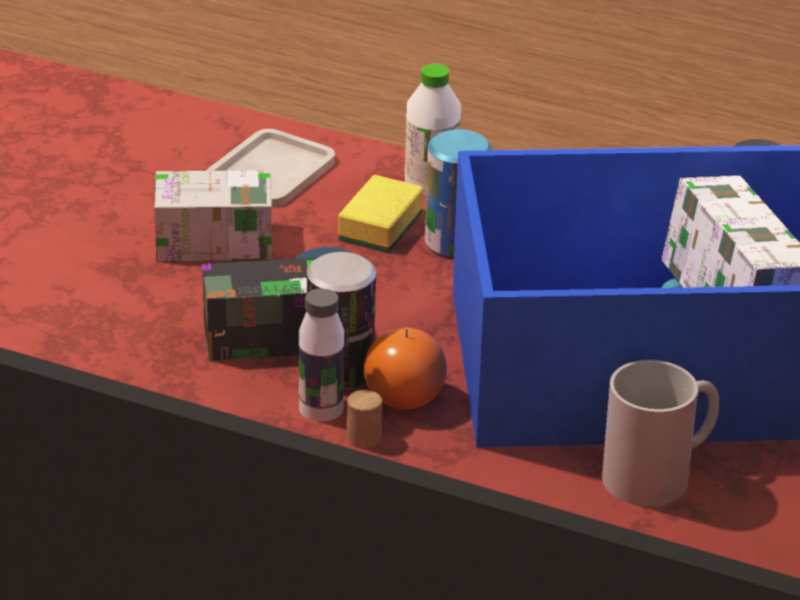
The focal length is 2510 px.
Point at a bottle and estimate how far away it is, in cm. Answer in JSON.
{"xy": [428, 120], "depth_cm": 267.7}
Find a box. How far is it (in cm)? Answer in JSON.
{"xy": [213, 215], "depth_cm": 257.9}
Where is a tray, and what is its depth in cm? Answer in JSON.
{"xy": [282, 161], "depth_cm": 277.6}
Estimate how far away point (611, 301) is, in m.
2.272
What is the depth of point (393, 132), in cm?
415.8
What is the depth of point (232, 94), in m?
4.253
